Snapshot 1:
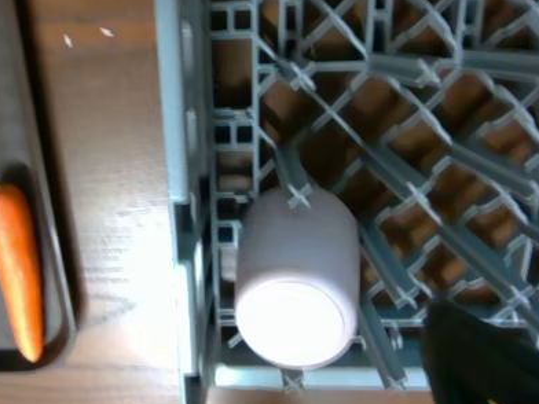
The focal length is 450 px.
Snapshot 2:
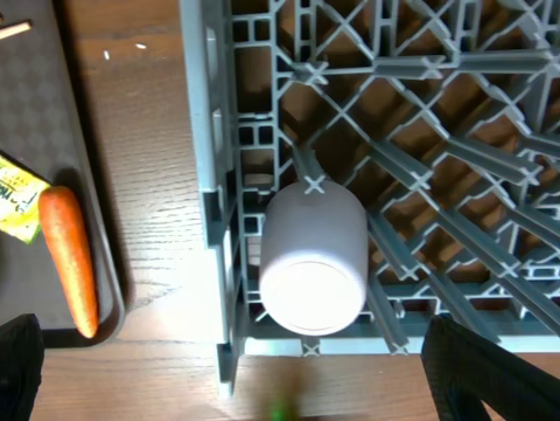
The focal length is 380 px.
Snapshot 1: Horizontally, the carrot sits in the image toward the left.
